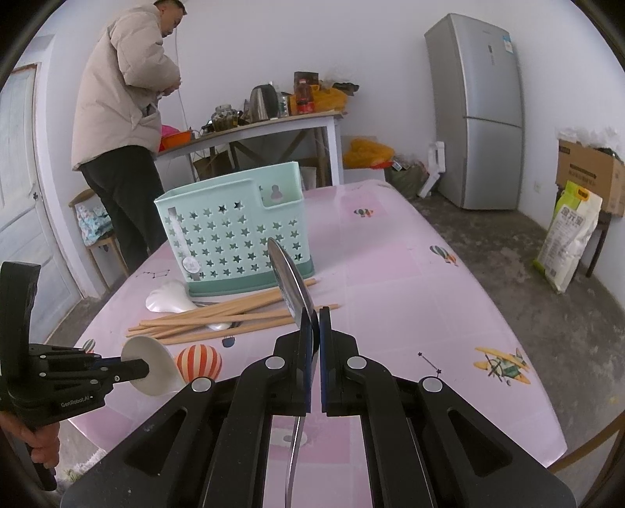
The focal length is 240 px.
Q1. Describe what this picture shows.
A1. A black gripper holds a metal utensil over a table with a pale pink patterned cover, where a pale green basket, chopsticks and spoons lie, while a person stands at another table in the background.

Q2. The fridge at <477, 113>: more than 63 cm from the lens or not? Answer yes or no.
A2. yes

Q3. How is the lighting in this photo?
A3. The room is evenly and fairly brightly lit, with no harsh shadows.

